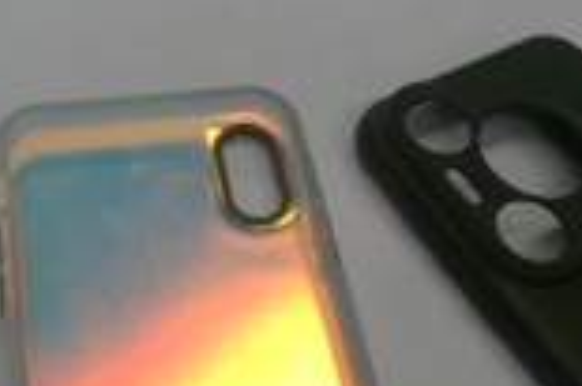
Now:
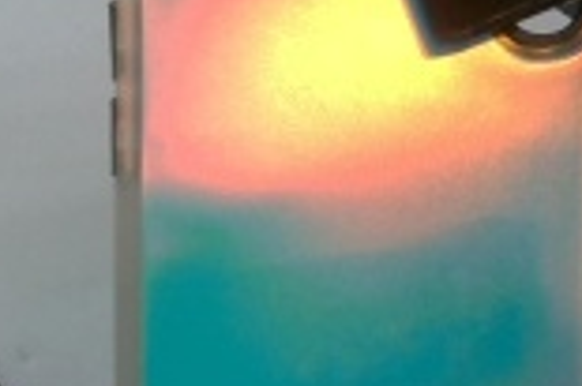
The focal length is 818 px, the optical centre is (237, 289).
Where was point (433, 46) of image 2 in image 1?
moved
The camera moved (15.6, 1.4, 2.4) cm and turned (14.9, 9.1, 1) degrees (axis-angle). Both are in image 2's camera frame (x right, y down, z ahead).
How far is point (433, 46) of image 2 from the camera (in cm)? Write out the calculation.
Same point in image 1: it moved, so can't triangulate
Depth ≈ 11.1 cm
